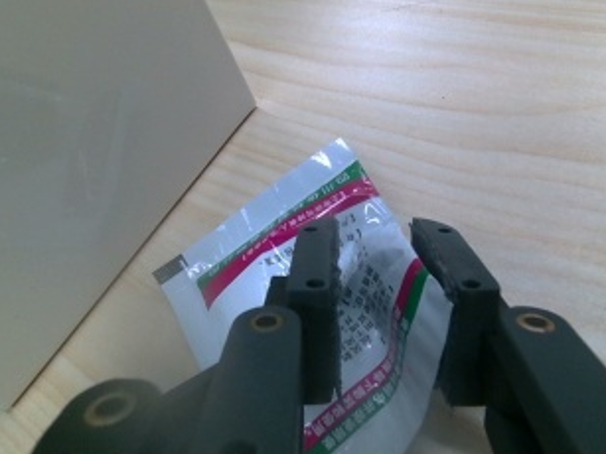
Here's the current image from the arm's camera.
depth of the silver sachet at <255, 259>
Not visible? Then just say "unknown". About 10.4 centimeters.
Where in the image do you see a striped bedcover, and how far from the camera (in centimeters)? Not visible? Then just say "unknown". unknown
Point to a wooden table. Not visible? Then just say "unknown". <561, 119>
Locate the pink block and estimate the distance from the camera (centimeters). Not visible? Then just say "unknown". unknown
